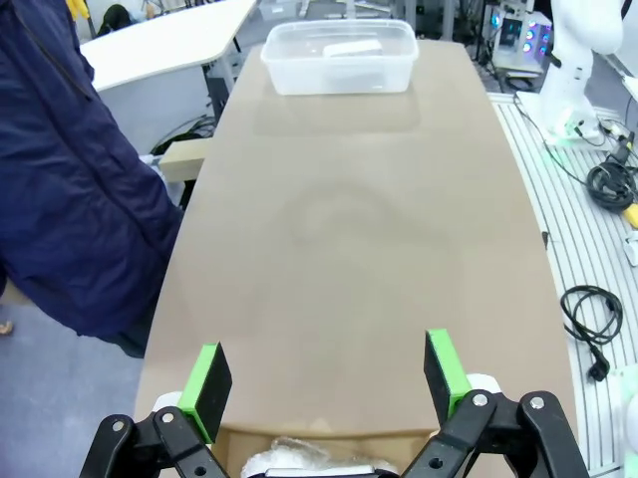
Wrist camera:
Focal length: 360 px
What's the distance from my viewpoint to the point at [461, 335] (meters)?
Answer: About 0.445 meters
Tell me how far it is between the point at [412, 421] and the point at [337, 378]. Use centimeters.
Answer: About 10.8 centimeters
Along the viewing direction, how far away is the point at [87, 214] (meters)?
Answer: About 0.492 meters
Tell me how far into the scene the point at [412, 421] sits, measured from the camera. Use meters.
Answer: About 0.392 meters
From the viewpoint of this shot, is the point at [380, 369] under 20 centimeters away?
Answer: No
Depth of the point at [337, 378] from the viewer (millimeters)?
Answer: About 431 millimeters
